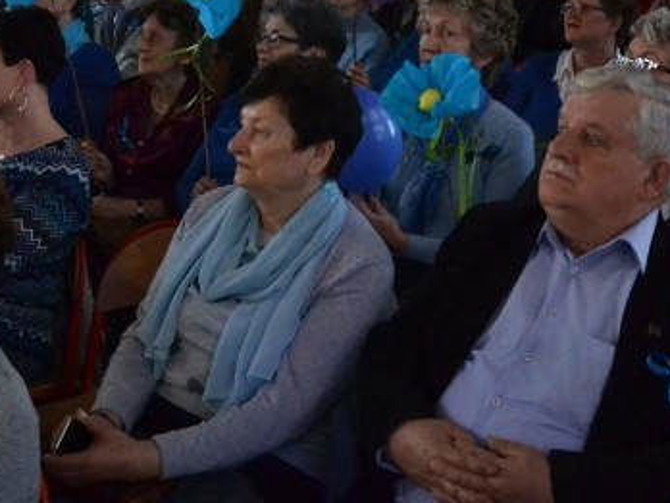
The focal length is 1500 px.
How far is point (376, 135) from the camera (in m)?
2.797
